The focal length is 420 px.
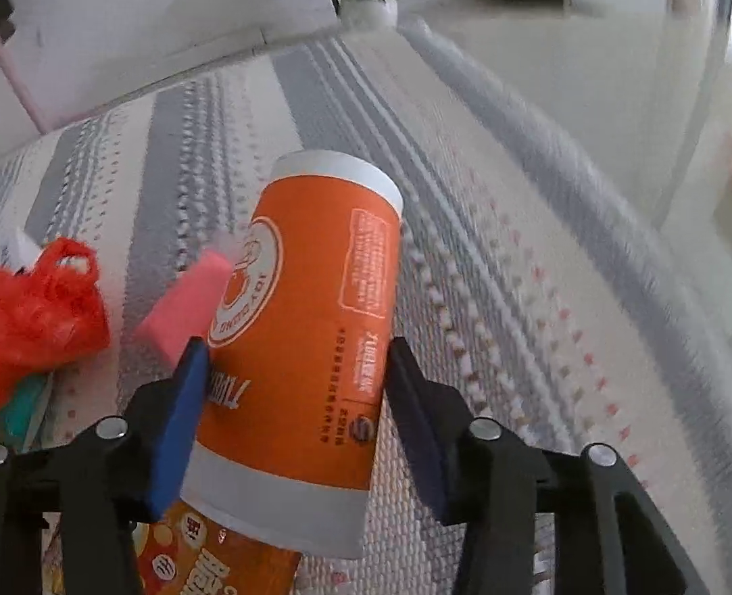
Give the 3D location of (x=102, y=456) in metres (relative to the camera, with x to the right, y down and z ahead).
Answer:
(-0.048, 0.032, 0.063)

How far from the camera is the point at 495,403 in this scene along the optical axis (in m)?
0.164

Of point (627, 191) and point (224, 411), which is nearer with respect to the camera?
point (224, 411)

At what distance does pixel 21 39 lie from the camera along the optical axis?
91.4cm

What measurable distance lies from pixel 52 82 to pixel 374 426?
1773mm

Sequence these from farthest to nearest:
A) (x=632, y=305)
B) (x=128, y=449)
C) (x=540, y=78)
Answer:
(x=540, y=78)
(x=632, y=305)
(x=128, y=449)

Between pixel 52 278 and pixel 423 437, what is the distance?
176 millimetres

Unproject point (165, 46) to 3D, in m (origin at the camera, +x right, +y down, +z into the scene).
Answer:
(-0.715, -0.921, 1.201)

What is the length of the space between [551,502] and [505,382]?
0.100 m

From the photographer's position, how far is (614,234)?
204mm

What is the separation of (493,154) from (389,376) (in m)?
0.190

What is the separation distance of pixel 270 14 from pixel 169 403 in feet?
5.229

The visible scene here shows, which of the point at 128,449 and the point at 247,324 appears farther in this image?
the point at 247,324

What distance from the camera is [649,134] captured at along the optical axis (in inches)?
10.36

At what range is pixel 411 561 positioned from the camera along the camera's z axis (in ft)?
0.435

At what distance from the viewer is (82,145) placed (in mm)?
316

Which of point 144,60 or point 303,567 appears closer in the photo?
point 303,567

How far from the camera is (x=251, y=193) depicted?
0.246m

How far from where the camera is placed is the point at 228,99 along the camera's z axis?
1.044ft

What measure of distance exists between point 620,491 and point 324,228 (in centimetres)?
10.2

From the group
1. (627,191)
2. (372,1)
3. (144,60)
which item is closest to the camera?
(627,191)

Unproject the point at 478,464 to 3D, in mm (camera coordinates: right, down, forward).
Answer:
(23, 34, 77)

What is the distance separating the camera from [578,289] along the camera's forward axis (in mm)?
189
